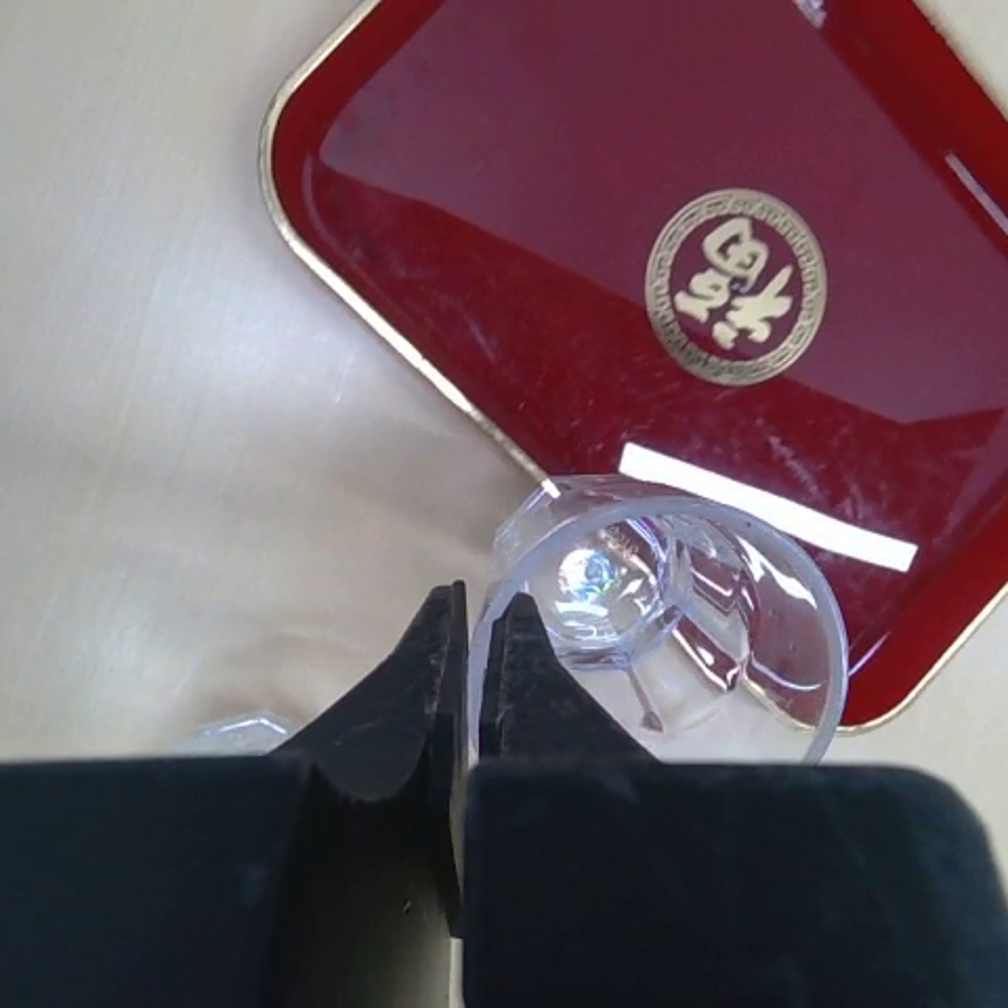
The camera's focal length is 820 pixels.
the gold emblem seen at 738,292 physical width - 2 in
